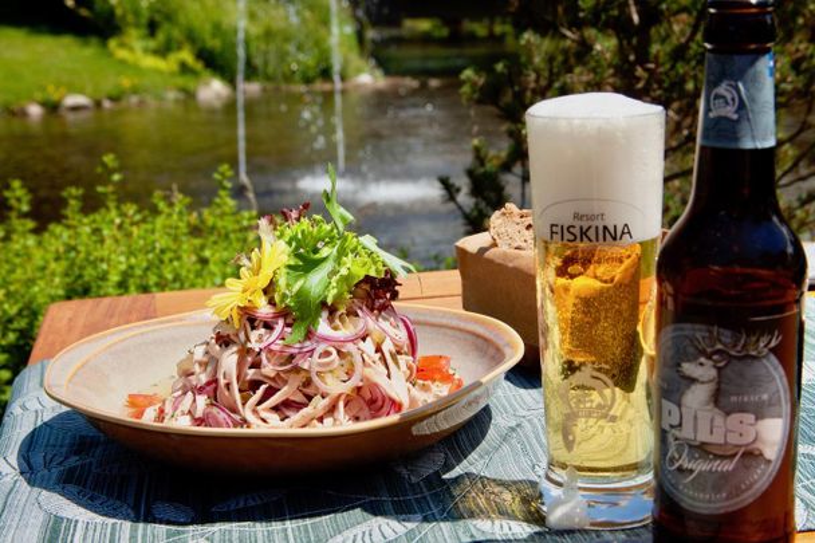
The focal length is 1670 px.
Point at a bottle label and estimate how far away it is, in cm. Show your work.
Pixel: (720, 412)
Edge pixels: (712, 514), (728, 331)
Size in the image = √((728 − 712)² + (514 − 331)²) = 184 px
Actual size ≈ 7.8 cm
Distance = focal length × actual size / size in the image = 1670 × 7.8 / 184 = 70.8 cm
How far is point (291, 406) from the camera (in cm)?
83.6
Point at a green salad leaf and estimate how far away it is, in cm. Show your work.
Pixel: (326, 263)
Edge pixels: (287, 342), (353, 216)
Size in the image = √((353 − 287)² + (342 − 216)²) = 142 px
Actual size ≈ 7.2 cm
Distance = focal length × actual size / size in the image = 1670 × 7.2 / 142 = 84.7 cm
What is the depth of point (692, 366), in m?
0.709
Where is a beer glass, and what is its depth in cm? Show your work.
Pixel: (598, 302)
Edge pixels: (594, 93), (598, 527)
Size in the image = √((598 − 594)² + (527 − 93)²) = 434 px
Actual size ≈ 20.3 cm
Distance = focal length × actual size / size in the image = 1670 × 20.3 / 434 = 78.1 cm
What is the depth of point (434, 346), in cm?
95.8
